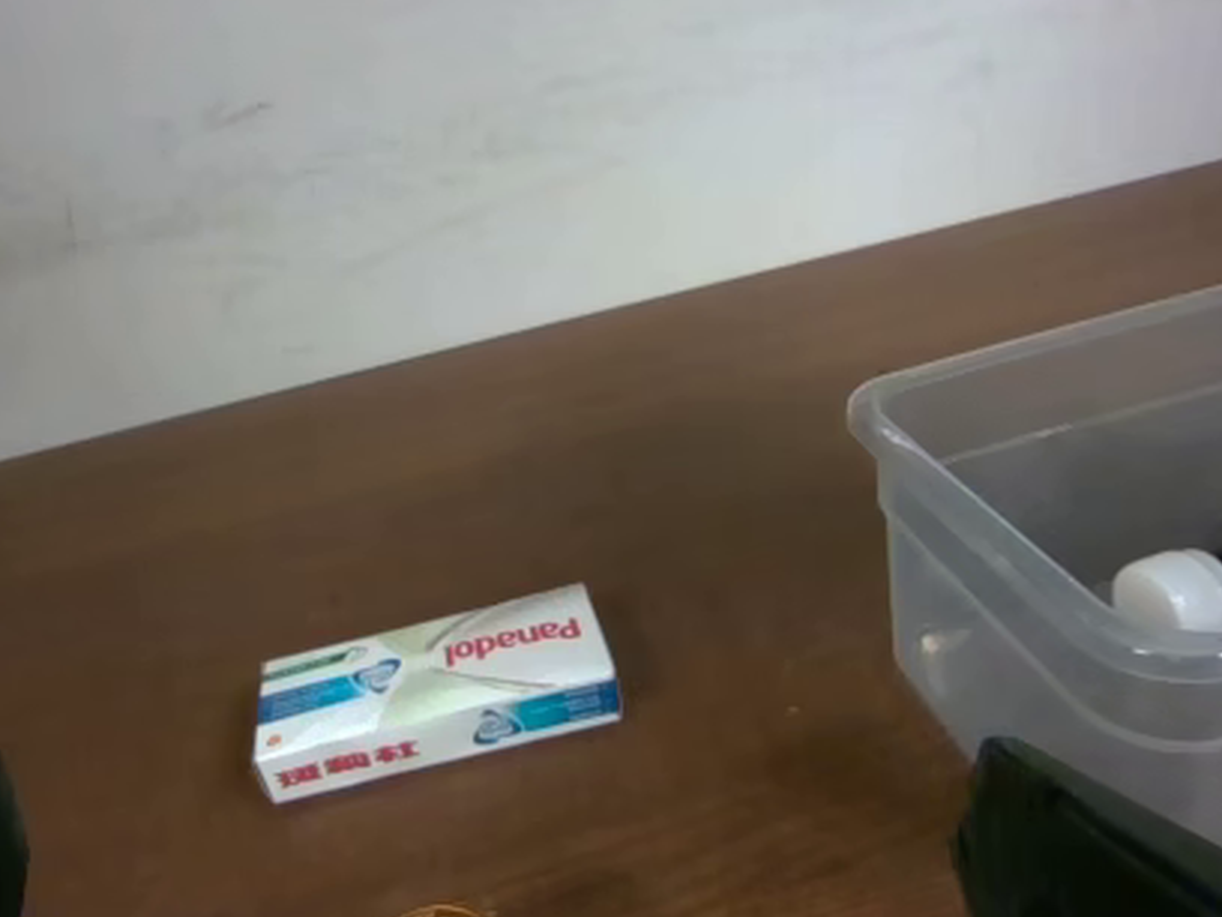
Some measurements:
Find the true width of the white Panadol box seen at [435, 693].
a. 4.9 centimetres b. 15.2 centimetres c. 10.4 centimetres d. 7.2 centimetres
a
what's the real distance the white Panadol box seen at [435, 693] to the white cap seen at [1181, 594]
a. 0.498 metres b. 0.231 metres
b
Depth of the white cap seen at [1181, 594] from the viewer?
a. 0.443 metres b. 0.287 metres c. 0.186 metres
b
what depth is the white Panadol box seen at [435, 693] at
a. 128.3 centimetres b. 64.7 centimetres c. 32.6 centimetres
c
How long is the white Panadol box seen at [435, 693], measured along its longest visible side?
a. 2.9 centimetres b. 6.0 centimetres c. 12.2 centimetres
c
